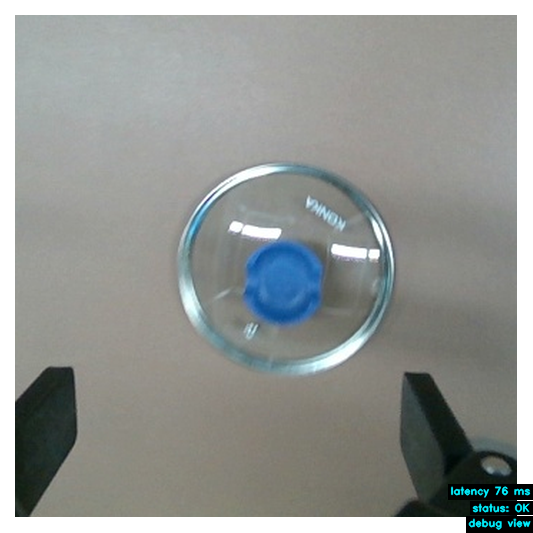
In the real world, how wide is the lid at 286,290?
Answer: 6.9in
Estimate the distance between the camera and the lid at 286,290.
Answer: 15.8in
